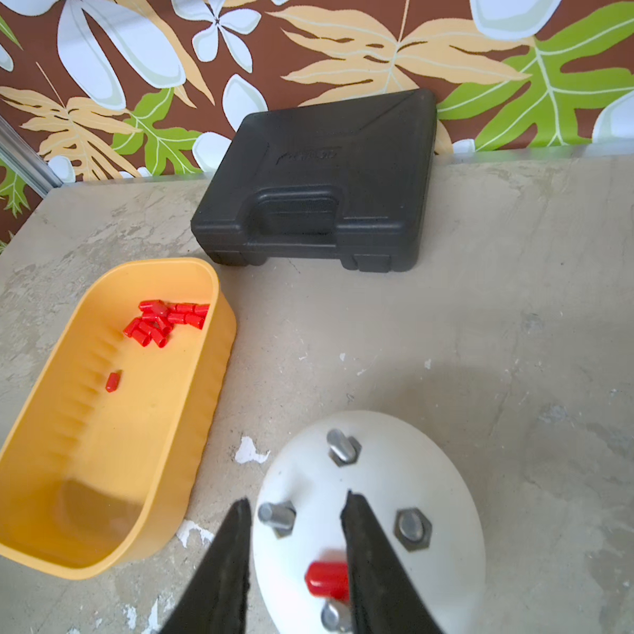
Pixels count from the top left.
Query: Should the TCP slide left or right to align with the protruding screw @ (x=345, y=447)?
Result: Pretty sure it's right.
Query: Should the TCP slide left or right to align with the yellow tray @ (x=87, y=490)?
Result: Pretty sure it's left.
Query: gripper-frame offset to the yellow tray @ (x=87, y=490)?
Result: In the end effector's own frame, reaching the yellow tray @ (x=87, y=490) takes a move of 19.2 centimeters left, 19.0 centimeters down and 16.1 centimeters forward.
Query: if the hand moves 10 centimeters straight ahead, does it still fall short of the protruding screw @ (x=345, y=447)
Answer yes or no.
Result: No
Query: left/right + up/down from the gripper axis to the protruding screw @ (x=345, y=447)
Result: Move the gripper 2.2 centimeters right and 3.7 centimeters down.
